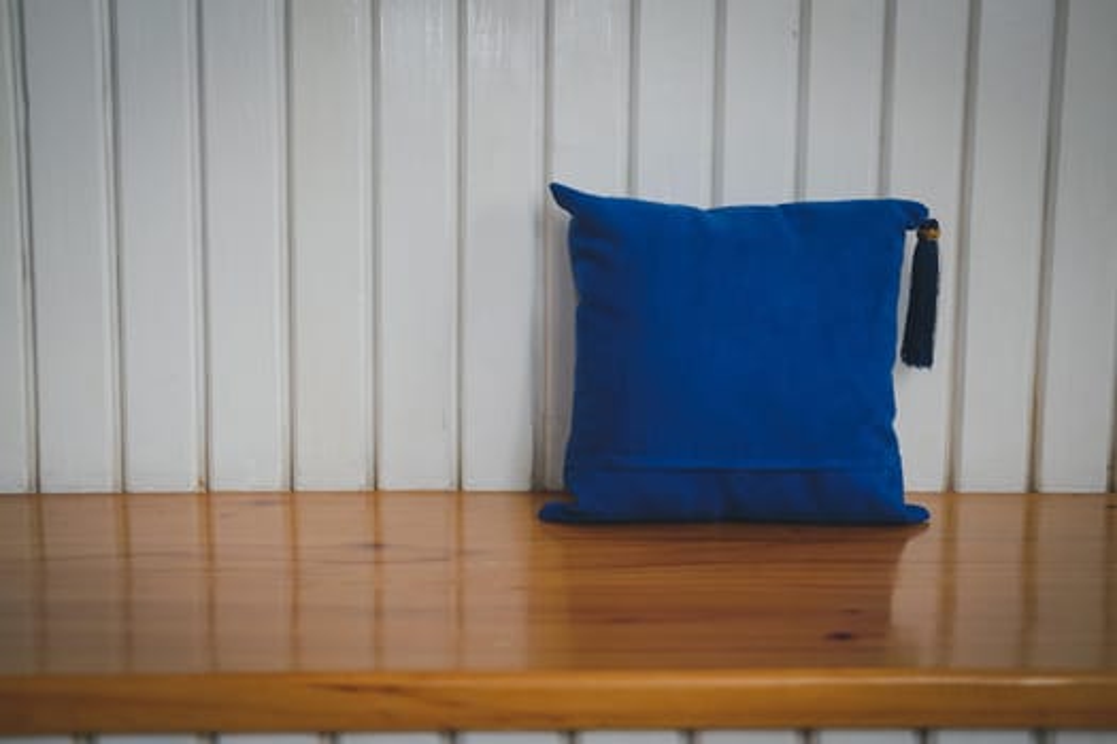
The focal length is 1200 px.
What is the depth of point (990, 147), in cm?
145.5
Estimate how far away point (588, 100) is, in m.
1.436
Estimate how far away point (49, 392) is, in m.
1.440
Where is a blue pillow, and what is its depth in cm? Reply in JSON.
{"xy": [737, 362], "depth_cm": 128.8}
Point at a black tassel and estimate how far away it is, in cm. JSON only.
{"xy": [922, 298], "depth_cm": 140.0}
